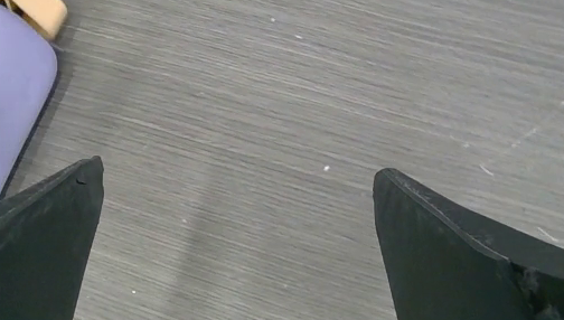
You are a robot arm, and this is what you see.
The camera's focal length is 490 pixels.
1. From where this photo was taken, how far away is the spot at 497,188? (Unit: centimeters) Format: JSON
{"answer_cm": 29.8}
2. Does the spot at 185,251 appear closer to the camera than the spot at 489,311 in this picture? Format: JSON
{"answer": false}
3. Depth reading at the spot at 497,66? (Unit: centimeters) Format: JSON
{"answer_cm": 31.9}
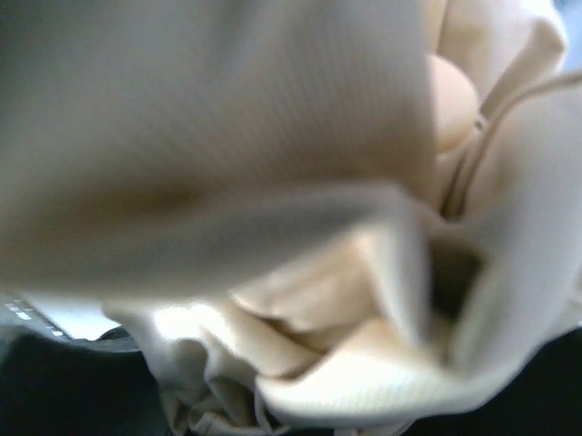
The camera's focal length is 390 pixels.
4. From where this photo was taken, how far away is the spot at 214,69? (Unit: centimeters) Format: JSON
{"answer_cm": 6.2}
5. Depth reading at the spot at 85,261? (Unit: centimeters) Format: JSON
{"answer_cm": 6.9}
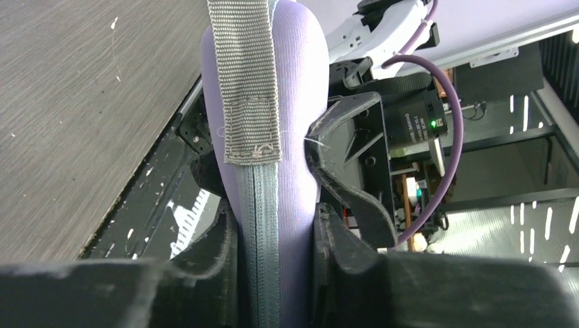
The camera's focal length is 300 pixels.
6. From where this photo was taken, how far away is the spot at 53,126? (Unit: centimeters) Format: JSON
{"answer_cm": 34.3}
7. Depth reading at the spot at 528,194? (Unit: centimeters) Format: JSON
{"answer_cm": 360.9}
